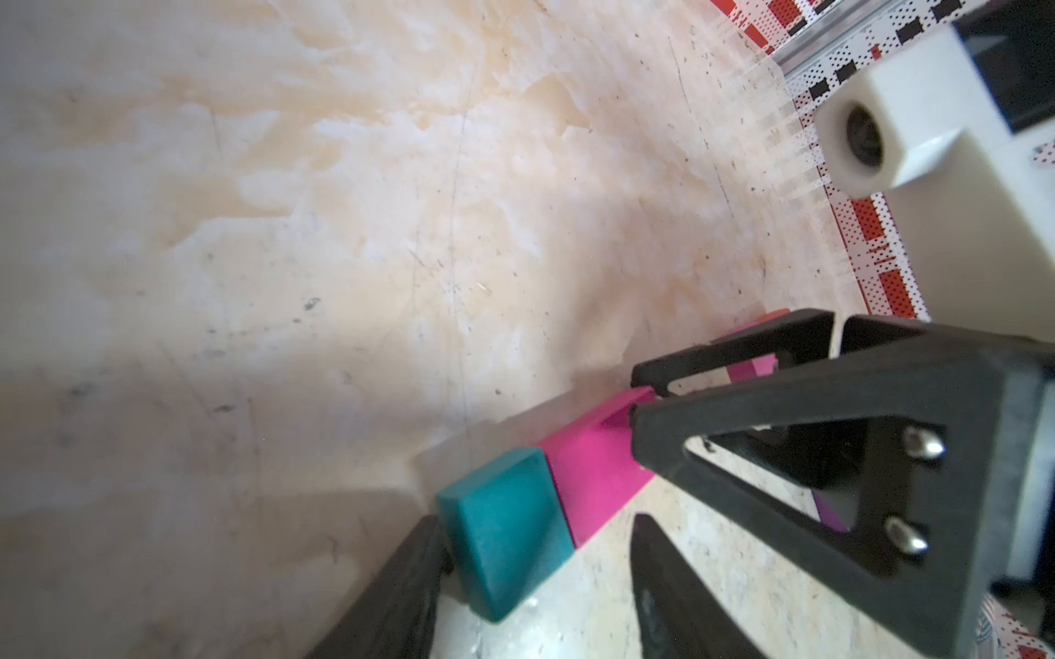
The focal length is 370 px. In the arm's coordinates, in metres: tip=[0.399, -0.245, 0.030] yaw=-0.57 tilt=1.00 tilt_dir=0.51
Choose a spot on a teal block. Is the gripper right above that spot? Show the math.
Teal block: at (501, 530)
Where the gripper would land: (523, 533)
Error right in the image ≈ -0.007 m
Error up in the image ≈ 0.002 m
Image right, in the arm's axes = (cos(yaw), sin(yaw)) = (cos(-0.57), sin(-0.57)) = (0.842, -0.540)
Image up, in the arm's axes = (-sin(yaw), cos(yaw)) = (0.540, 0.842)
Move = error right * image right + error up * image up = -0.007 * (0.842, -0.540) + 0.002 * (0.540, 0.842) = (-0.005, 0.005) m
New position = tip + move = (0.399, -0.245) + (-0.005, 0.005) = (0.394, -0.240) m
Length of the move = sqrt((-0.005)^2 + 0.005^2) = 0.007 m
Lined up (within 0.02 m)? 0.007 < 0.02, so yes
